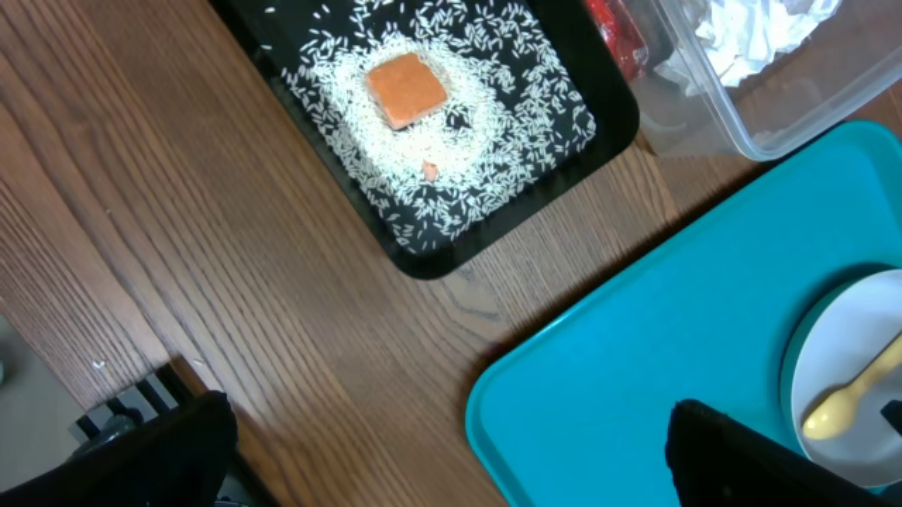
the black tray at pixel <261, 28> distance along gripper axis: 24.7 cm
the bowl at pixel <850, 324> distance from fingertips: 44.3 cm
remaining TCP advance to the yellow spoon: 21.2 cm
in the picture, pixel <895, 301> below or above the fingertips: above
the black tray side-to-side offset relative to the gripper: left 12.0 cm
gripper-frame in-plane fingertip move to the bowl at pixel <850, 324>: right 33.6 cm and down 14.9 cm
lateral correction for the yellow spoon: right
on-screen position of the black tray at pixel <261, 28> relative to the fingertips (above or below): above
